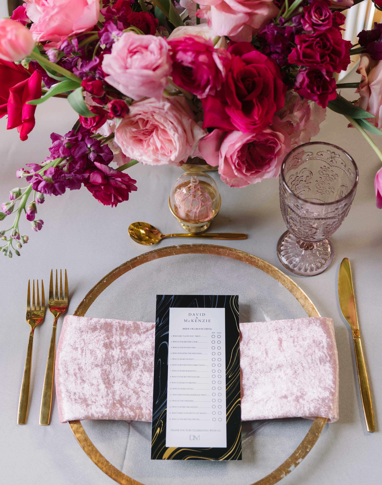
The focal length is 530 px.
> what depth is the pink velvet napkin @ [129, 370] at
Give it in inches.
24.9 inches.
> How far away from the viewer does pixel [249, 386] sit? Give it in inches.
24.5 inches.
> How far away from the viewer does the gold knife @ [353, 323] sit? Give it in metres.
0.679 metres.
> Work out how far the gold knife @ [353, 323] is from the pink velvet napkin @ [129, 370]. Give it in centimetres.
28.7 centimetres.
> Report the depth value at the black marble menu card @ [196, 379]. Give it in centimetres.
62.9 centimetres.
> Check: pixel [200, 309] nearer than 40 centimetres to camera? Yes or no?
No.
